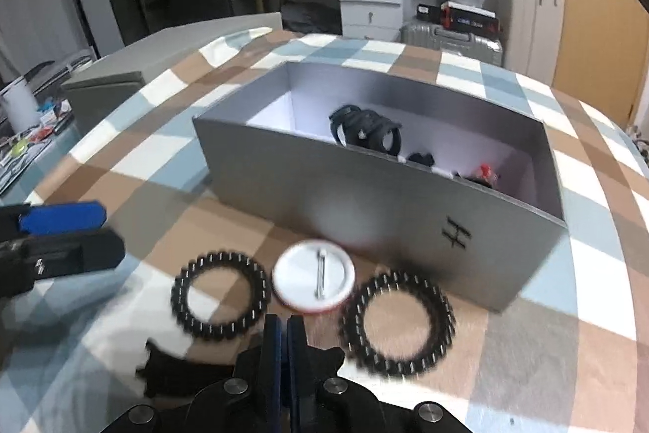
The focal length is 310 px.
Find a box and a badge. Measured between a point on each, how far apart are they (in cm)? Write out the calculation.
Box: pixel (379, 218), depth ≈ 12.9 cm
Badge: pixel (314, 279), depth ≈ 14.9 cm
Offset in the image plane ≈ 3.9 cm
Depth offset = 14.9 - 12.9 = 2.0 cm
Distance = √(offset in the image plane² + depth offset²) = √(3.9² + 2.0²) = 4.4 cm
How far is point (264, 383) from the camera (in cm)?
8.0
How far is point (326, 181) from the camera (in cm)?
13.2
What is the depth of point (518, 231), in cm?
8.9
